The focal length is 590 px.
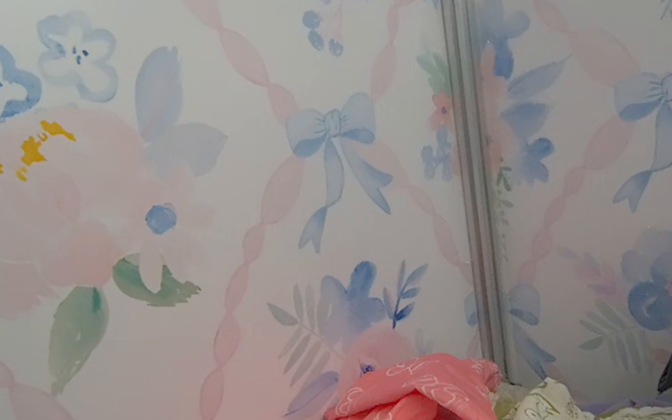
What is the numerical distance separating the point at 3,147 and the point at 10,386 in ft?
0.606

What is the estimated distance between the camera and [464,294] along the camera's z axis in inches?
35.12

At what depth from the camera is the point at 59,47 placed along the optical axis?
1.775 ft

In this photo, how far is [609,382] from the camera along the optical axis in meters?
0.789

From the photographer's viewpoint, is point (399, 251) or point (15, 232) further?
point (399, 251)

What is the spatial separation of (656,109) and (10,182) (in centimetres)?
68.1

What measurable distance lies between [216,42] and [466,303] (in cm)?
51.6

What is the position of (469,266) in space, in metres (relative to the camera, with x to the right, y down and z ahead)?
(0.214, 0.086, 0.900)

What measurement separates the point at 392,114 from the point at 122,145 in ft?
1.189

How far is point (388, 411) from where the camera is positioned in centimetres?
51.0

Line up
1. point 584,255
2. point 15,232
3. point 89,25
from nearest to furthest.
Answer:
point 15,232 < point 89,25 < point 584,255

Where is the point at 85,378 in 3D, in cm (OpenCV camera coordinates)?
(-22.2, 14.4, 54.1)

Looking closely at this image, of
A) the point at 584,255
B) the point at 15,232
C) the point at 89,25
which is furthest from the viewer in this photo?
the point at 584,255

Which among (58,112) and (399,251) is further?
(399,251)

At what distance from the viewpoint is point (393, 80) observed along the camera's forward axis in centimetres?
79.8

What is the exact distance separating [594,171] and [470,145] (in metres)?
0.188

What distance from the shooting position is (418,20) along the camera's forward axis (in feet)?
2.721

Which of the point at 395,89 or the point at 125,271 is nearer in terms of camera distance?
the point at 125,271

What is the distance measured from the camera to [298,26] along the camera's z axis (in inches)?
27.62

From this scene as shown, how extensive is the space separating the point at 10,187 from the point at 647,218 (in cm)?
69.3

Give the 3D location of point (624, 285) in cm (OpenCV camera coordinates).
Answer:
(38.9, 9.7, 74.9)

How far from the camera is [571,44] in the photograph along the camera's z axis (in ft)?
2.457

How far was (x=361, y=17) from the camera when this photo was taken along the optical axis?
765 millimetres
